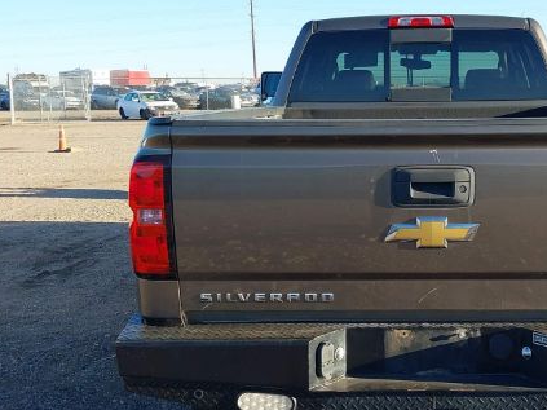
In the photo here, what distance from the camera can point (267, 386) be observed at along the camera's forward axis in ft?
11.4

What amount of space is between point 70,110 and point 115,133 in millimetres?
12485

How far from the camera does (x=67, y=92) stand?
142ft

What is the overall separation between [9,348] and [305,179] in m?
3.58

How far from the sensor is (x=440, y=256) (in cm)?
334

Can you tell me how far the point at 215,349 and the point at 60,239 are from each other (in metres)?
7.15

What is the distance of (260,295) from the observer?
3.50 m

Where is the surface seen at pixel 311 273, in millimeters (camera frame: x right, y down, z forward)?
(145, 264, 3448)

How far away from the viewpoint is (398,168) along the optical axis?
3.31 m

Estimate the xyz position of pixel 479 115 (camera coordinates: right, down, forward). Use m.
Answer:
(1.28, -0.56, 5.49)

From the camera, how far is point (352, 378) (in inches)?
139

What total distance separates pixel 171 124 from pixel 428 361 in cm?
136

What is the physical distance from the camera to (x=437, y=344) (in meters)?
3.47

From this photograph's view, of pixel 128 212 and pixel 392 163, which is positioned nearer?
pixel 392 163

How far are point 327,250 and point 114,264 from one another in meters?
5.67

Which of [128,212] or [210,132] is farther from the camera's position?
[128,212]

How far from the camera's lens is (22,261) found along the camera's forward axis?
9116 mm

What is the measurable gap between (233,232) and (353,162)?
53 centimetres

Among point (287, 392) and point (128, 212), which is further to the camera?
point (128, 212)

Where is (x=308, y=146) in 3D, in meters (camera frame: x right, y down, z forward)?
(0.13, -0.22, 3.37)

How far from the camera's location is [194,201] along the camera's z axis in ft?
11.2

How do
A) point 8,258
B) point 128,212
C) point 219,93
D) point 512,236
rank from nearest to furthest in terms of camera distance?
point 512,236, point 8,258, point 128,212, point 219,93

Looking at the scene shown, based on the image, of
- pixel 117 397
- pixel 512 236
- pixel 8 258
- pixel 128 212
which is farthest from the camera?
pixel 128 212
